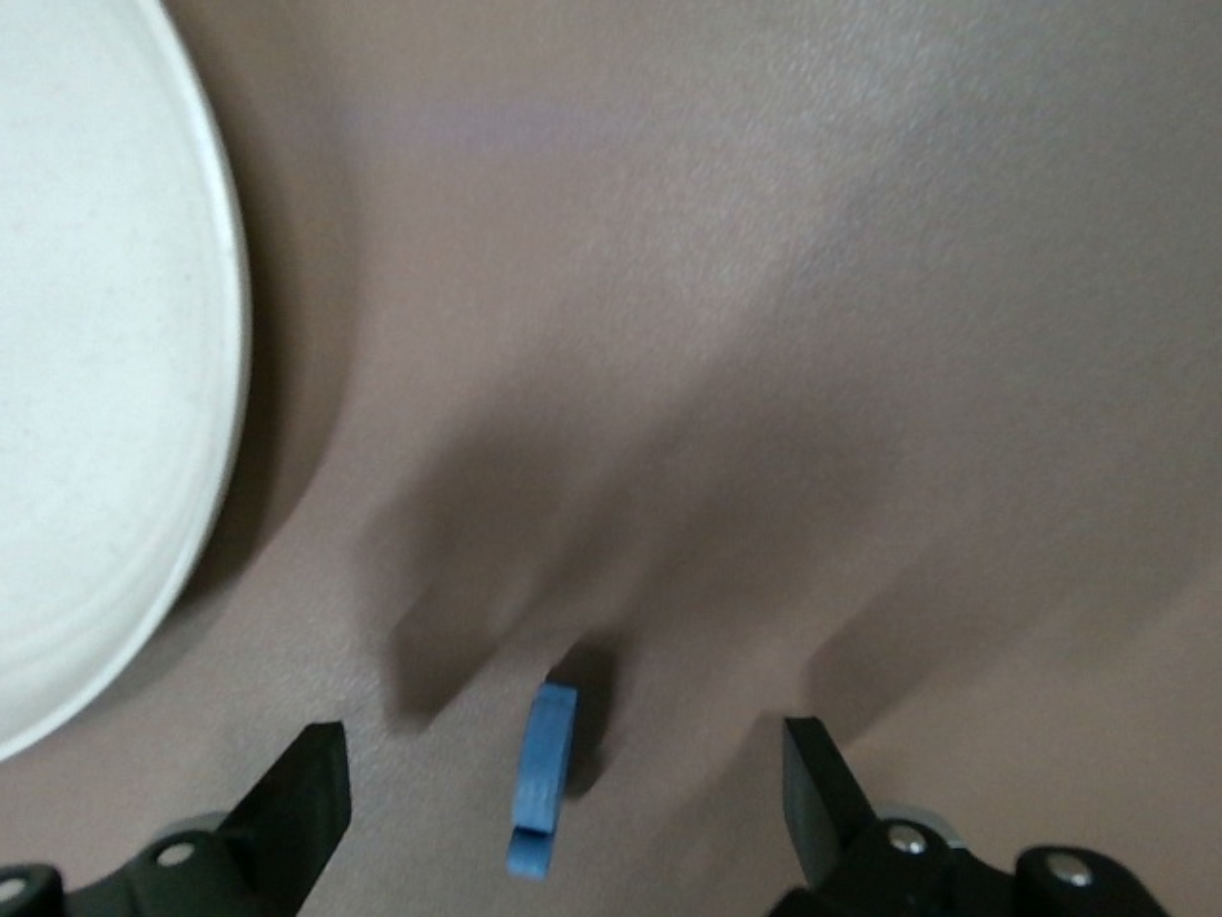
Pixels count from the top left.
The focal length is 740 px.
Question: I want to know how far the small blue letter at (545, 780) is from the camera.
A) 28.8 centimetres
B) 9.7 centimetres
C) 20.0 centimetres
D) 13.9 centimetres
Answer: D) 13.9 centimetres

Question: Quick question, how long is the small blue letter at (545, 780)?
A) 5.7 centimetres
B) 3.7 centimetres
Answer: B) 3.7 centimetres

